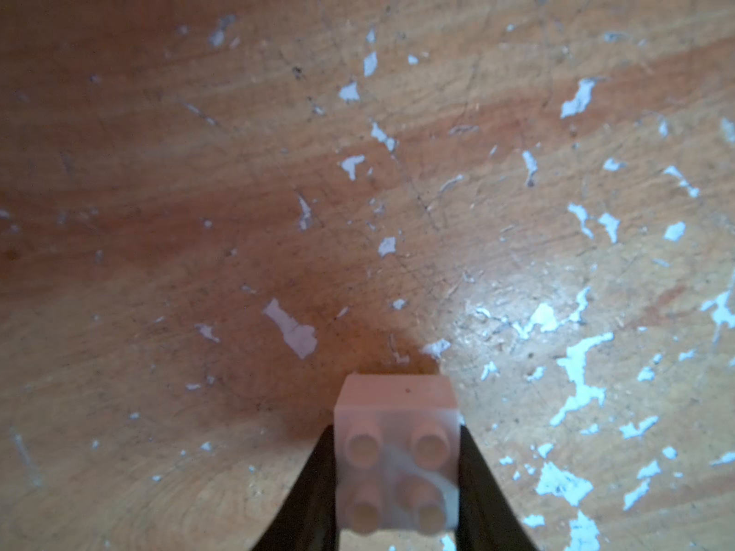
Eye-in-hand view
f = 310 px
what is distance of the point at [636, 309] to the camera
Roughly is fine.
9 cm
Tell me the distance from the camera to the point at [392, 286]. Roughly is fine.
9 cm
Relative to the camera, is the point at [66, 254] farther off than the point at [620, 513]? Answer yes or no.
no
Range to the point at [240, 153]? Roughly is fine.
8 cm
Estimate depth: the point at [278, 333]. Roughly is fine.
10 cm
